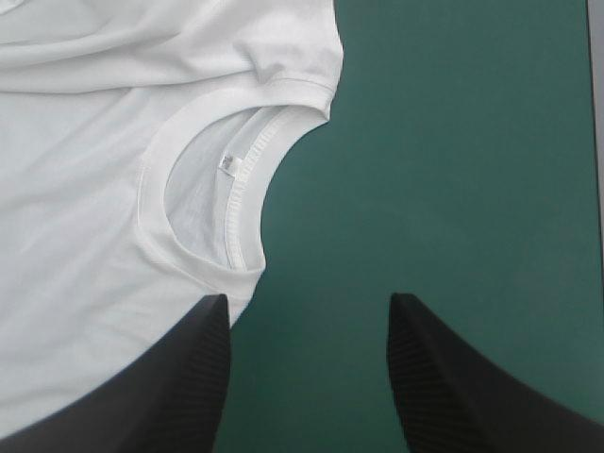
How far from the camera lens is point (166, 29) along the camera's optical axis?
15.04 inches

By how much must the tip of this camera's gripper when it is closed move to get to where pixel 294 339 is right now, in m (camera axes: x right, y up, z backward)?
(-0.006, -0.070, -0.233)

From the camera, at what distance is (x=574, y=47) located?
419 mm

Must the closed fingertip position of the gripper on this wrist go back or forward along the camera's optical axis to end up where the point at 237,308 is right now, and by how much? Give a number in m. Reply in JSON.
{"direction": "forward", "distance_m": 0.232}

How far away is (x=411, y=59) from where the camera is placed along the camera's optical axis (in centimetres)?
40.0

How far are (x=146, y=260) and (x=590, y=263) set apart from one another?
35.7cm

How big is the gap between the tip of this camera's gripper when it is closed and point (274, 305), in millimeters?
241

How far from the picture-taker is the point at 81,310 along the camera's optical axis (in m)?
0.340

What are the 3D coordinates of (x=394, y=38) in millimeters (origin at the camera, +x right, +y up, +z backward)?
(80, 143, -402)

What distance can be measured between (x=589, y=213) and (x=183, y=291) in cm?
33.9

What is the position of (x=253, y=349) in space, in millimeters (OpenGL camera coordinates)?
(-36, -109, -351)

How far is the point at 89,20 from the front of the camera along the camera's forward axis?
37.5 centimetres

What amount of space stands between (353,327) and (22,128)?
0.961 feet

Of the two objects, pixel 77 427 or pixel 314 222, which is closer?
pixel 77 427

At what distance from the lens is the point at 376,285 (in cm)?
36.8

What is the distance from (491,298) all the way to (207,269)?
22.6cm

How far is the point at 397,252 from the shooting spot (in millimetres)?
374

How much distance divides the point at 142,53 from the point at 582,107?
1.233 ft

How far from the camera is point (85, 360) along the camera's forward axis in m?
0.333

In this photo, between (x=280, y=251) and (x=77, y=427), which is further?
(x=280, y=251)

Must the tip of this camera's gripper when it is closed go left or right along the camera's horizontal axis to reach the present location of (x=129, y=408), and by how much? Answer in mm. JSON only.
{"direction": "left", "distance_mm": 27}

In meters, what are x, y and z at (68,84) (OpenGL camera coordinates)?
(-0.179, 0.093, -0.363)

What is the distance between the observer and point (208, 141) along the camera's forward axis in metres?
0.372

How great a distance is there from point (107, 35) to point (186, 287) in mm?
210
